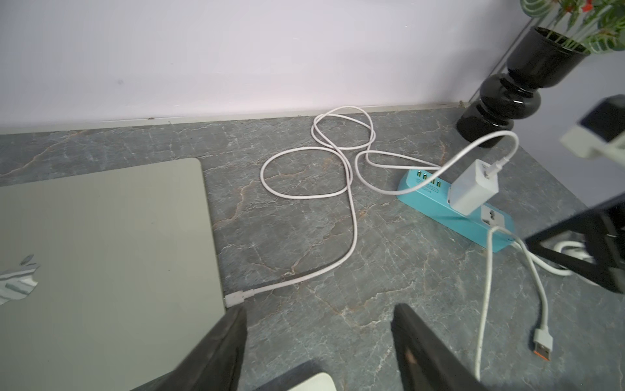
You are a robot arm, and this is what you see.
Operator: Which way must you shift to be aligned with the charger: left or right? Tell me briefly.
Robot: The charger? right.
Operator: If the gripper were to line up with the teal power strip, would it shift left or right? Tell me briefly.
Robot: Should be right.
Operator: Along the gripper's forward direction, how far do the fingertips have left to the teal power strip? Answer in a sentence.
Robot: It's 212 millimetres.
